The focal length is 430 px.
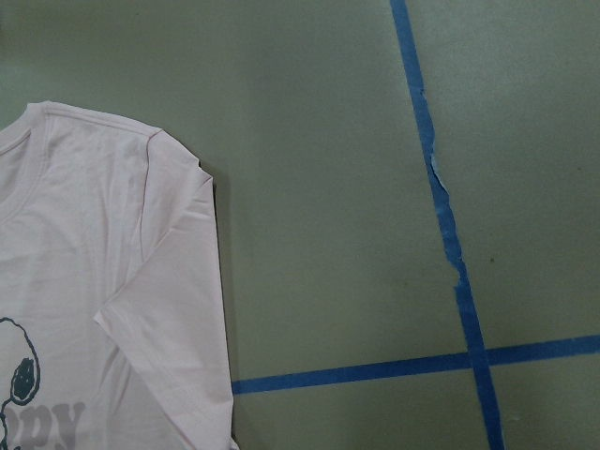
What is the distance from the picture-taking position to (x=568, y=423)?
0.248 meters

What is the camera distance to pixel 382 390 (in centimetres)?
28.3

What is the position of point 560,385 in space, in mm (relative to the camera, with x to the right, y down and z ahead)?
(151, 94, 251)

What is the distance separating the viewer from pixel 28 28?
1.395 ft

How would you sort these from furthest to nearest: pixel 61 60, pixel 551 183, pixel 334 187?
pixel 61 60, pixel 334 187, pixel 551 183

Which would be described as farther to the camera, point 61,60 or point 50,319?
point 61,60

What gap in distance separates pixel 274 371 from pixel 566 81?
0.269 metres

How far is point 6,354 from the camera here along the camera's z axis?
1.285 feet

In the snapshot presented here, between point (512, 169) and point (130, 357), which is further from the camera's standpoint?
point (130, 357)

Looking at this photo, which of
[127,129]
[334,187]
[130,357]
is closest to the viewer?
[334,187]

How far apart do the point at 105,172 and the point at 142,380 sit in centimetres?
17.6

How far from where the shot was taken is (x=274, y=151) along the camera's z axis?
32.7 centimetres

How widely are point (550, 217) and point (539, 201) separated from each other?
11 mm

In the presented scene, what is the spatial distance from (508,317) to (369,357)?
90 millimetres

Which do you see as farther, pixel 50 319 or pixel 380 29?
pixel 50 319

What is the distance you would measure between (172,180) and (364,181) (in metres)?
0.156

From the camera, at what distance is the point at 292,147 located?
0.322 m

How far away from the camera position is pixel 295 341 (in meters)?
0.305

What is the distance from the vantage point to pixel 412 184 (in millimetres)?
291

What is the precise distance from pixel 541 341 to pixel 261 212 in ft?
0.661

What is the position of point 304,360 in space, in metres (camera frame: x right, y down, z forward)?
(0.002, 0.095, 0.302)

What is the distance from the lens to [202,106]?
35.2 cm

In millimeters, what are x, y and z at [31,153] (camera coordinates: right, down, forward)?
(-253, -66, 405)
